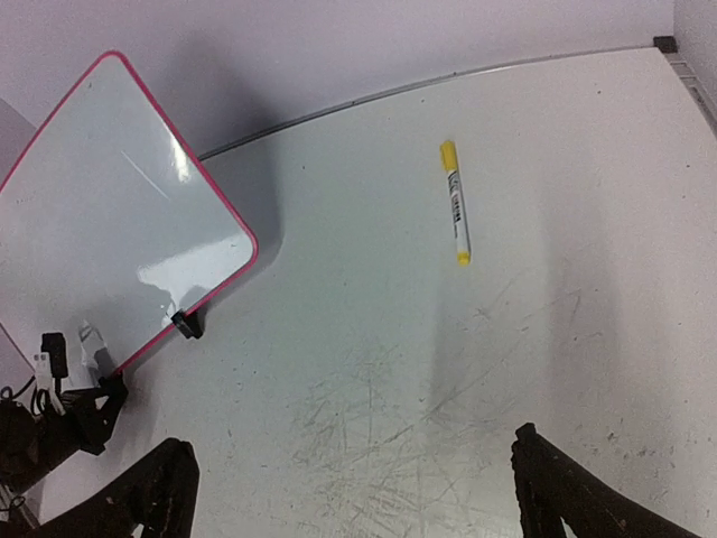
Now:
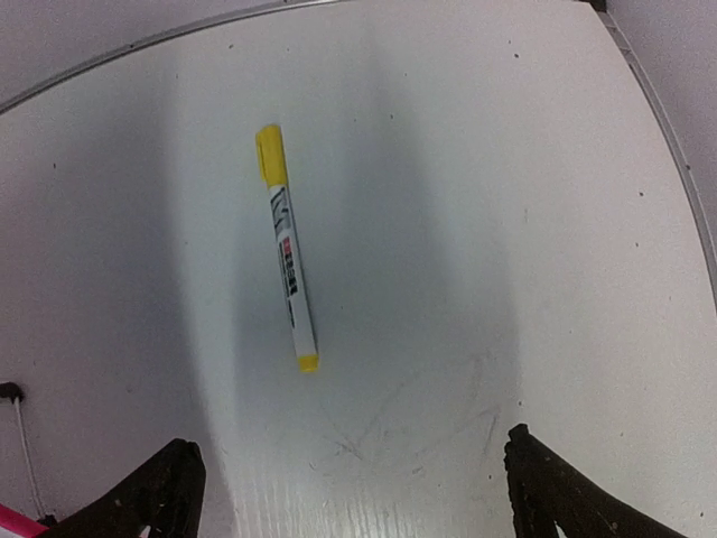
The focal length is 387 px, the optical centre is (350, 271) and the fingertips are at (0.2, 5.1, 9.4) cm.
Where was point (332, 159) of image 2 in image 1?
[484, 156]
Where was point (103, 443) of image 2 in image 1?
[317, 318]
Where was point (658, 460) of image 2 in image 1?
out of view
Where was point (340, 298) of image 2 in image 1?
[484, 225]
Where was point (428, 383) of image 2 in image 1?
[535, 274]
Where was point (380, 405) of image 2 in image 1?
[504, 286]
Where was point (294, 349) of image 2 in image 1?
[456, 250]
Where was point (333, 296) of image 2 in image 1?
[481, 224]
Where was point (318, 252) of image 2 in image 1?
[473, 204]
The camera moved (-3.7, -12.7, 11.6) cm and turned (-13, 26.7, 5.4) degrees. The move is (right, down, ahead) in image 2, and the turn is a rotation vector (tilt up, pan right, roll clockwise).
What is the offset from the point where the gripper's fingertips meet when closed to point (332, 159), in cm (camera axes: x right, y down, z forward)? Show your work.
Same point in image 1: (484, 156)
Lens distortion: too large to triangulate
Depth ≈ 21.6 cm
Right of the camera = (x - centre x) * depth / focal length = (332 - 350) * 21.6 / 387 = -1.0 cm
Down from the camera = (y - centre y) * depth / focal length = (159 - 271) * 21.6 / 387 = -6.3 cm
From the fingertips = (right, down, depth) - fingertips = (-1.0, -6.3, 21.6) - (0.2, 5.1, 9.4) = (-1.2, -11.4, 12.2) cm
Between the fingers? no
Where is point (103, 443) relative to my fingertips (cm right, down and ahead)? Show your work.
Same point in image 1: (317, 318)
Lens distortion: too large to triangulate
Depth ≈ 18.6 cm
Right of the camera ≈ -15.0 cm
Down from the camera ≈ 10.5 cm
From the fingertips = (right, down, depth) - fingertips = (-15.0, 10.5, 18.6) - (0.2, 5.1, 9.4) = (-15.2, 5.4, 9.2) cm
Between the fingers? no
